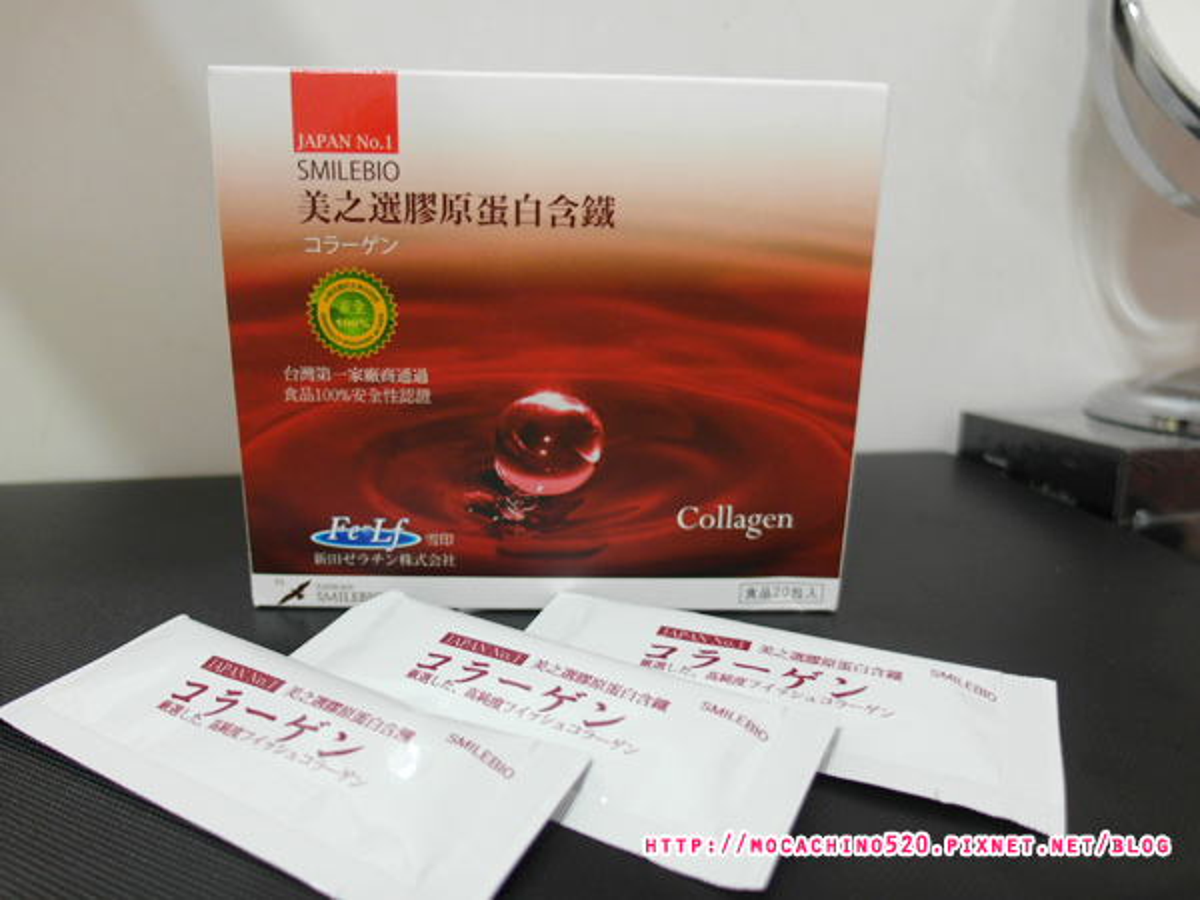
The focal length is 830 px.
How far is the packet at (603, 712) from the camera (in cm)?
16.8
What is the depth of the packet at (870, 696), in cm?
17.7
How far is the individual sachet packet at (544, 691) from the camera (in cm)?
16.8
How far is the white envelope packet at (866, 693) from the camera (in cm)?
17.7
